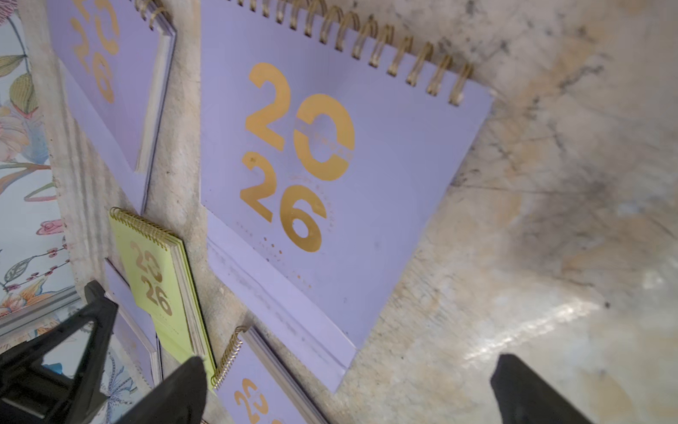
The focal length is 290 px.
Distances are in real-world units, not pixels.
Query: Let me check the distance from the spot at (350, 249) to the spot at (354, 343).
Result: Close to 5.4 centimeters.
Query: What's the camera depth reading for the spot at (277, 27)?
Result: Around 13.5 centimeters.
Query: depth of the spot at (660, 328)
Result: I'd say 9.5 centimeters.
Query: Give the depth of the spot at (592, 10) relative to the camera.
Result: That's 8.2 centimeters.
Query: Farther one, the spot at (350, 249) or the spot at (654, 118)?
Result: the spot at (350, 249)
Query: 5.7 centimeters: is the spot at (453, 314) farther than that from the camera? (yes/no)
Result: yes
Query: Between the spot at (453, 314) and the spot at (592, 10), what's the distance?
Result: Just about 11.9 centimeters.
